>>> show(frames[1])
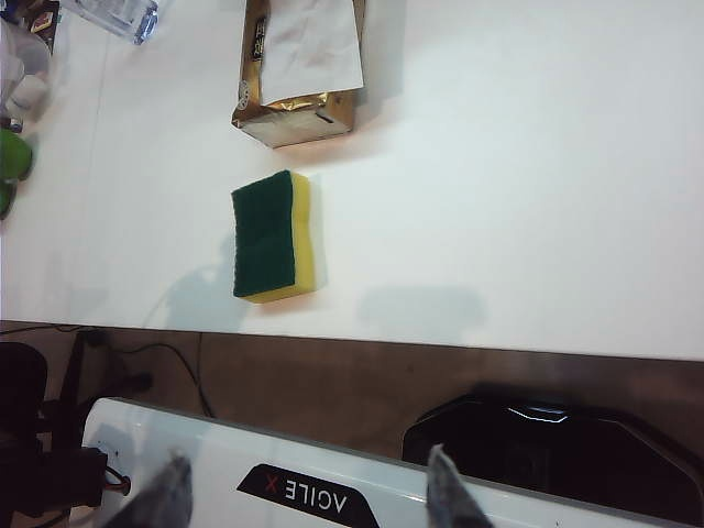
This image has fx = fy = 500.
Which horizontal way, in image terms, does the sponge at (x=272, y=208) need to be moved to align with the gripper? Right
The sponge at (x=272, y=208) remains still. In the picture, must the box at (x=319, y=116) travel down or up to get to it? Down
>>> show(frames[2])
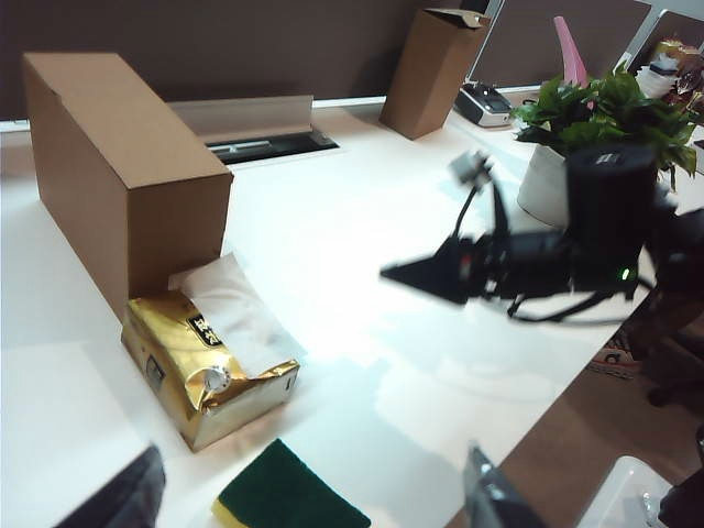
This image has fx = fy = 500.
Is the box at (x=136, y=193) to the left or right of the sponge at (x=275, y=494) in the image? Left
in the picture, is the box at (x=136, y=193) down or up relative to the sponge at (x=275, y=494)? Up
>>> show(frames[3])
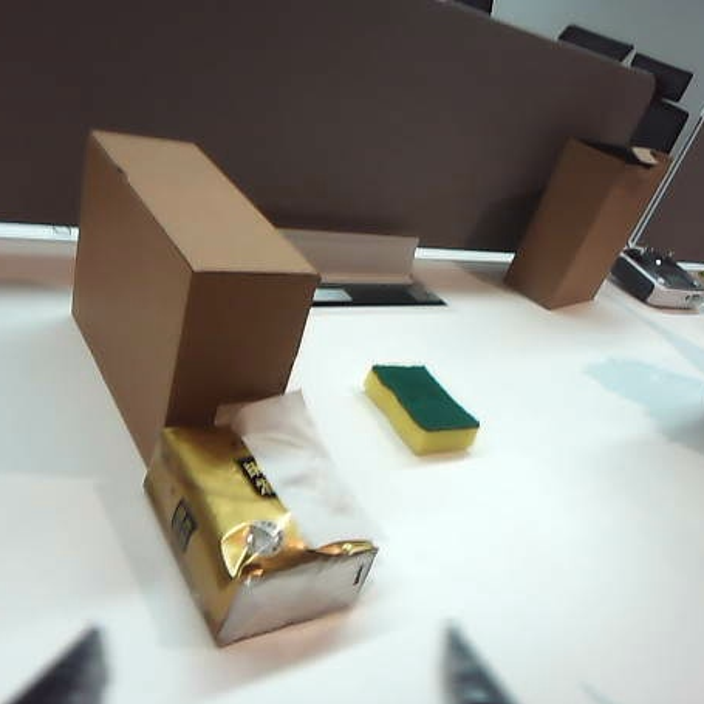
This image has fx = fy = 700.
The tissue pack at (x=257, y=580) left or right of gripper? Left
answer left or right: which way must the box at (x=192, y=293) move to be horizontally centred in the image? Right
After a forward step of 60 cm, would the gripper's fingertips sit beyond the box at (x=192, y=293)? Yep
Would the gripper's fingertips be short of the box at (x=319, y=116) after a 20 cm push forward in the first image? Yep
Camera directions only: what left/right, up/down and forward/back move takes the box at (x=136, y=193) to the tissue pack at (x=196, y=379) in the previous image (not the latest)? 3.9 cm to the right, 14.7 cm down and 2.1 cm forward
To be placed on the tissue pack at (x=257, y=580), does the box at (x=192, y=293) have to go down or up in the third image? Down
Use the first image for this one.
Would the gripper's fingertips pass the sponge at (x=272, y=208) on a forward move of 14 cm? Nope
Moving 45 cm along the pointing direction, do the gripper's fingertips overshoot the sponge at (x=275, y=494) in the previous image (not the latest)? Yep
